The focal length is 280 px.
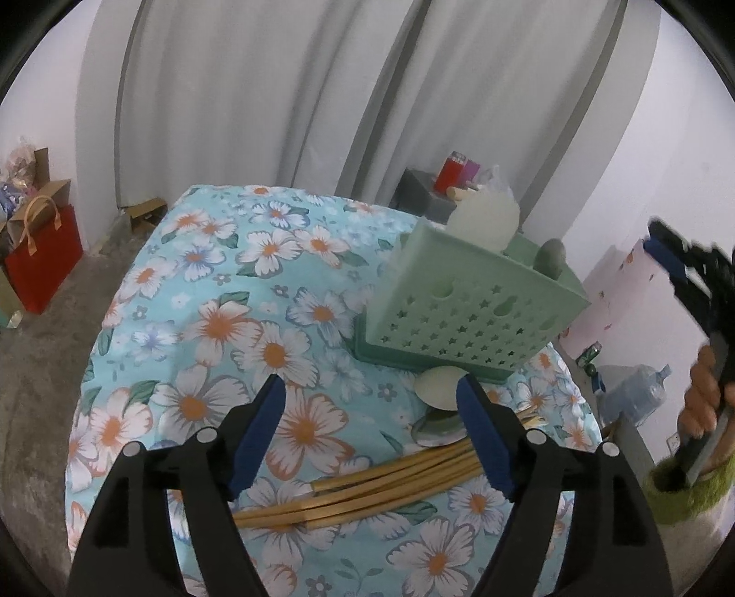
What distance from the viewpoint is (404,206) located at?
3.877 feet

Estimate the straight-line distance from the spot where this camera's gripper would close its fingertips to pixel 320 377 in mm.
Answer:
85

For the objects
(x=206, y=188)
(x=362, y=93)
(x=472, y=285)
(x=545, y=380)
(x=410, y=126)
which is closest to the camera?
(x=472, y=285)

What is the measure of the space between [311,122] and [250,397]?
1055 mm

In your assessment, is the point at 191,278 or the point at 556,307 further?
the point at 191,278

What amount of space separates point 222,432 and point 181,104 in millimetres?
1230

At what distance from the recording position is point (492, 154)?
117.3 cm

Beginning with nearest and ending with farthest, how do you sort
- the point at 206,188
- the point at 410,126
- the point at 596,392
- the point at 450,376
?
the point at 450,376
the point at 206,188
the point at 410,126
the point at 596,392

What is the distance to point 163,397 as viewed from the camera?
0.467ft

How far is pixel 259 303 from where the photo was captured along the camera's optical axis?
0.771ft

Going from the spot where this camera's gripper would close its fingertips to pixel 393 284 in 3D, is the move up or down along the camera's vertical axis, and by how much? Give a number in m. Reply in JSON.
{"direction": "up", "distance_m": 0.052}

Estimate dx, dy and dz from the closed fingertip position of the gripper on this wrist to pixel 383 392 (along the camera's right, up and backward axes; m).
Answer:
(0.014, -0.035, -0.098)

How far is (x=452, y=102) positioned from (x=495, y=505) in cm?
134.8

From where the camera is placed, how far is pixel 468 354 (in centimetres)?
25.0

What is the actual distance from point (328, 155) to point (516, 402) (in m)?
1.001

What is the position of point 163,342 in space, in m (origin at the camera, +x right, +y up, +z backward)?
(-0.163, -0.027, -0.182)

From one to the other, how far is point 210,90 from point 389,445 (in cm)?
120.7

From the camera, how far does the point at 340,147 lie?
920mm

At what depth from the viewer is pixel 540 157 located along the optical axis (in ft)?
3.879

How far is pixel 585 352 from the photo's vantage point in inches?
49.88

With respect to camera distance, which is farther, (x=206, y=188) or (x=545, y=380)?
(x=206, y=188)

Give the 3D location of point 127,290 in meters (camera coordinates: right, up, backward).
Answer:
(-0.236, 0.018, -0.204)

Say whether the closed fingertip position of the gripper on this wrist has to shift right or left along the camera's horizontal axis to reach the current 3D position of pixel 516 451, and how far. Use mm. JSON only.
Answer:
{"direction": "right", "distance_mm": 43}

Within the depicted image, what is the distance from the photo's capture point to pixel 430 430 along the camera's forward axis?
0.682 feet

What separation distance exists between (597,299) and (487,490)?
1589 mm

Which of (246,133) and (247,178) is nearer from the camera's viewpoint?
(246,133)

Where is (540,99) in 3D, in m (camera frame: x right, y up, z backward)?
(0.862, 1.042, -0.907)
